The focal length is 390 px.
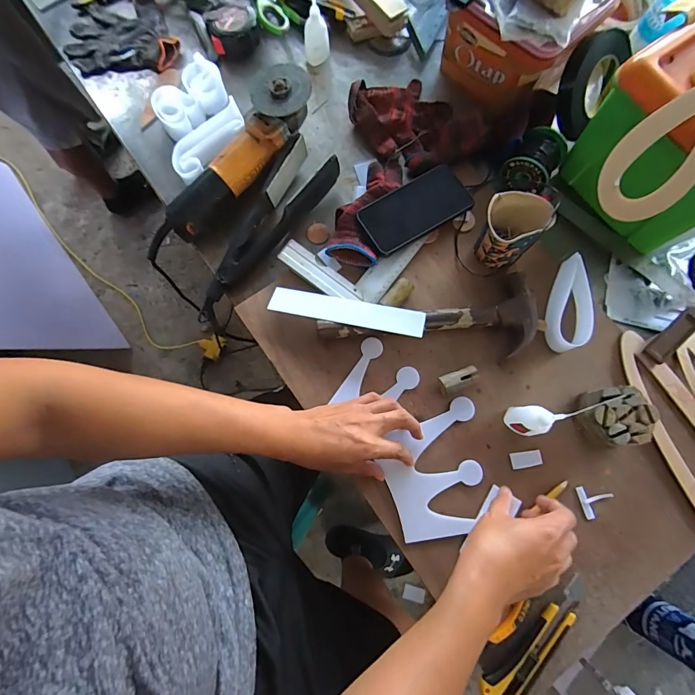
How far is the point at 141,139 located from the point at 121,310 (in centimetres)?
82.6

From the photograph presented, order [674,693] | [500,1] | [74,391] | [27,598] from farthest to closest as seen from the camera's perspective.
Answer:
[500,1]
[674,693]
[74,391]
[27,598]

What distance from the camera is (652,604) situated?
1.939ft

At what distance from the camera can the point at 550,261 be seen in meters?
0.57

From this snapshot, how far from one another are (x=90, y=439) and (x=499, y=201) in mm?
519

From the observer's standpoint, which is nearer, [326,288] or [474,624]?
[474,624]

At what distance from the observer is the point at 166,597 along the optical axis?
0.32 meters

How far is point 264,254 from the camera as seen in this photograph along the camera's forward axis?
575 mm

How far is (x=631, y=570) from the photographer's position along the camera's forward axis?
47.2 cm

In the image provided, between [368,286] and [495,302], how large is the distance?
0.574ft

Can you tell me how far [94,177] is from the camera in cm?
119.8

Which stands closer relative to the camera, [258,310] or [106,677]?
[106,677]

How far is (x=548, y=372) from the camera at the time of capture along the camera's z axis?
532 millimetres

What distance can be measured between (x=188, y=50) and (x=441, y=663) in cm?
91.3

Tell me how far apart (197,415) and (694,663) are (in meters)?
0.69

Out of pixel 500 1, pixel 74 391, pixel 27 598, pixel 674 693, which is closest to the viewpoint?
pixel 27 598

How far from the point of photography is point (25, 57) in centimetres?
81.2

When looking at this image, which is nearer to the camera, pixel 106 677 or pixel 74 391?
pixel 106 677

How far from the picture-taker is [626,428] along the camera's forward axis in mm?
464

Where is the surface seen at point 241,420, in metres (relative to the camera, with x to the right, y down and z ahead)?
(-0.111, 0.077, 0.408)

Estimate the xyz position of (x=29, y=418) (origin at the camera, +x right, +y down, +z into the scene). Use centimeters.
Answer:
(-24.4, 5.5, 29.9)

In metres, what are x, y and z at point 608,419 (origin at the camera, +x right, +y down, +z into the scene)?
(0.313, 0.087, 0.467)

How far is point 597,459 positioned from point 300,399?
15.45 inches
